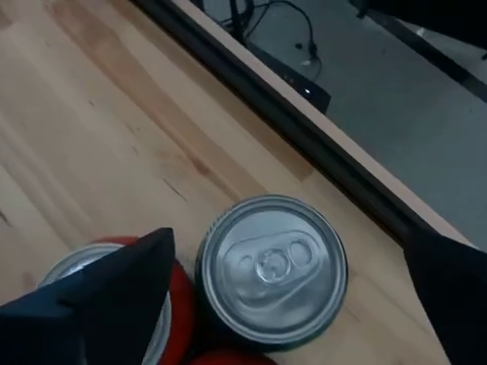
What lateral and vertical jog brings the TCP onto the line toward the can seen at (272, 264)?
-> 0.002 m left / 0.018 m down
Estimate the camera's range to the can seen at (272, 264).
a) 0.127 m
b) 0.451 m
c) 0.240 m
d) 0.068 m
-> a) 0.127 m
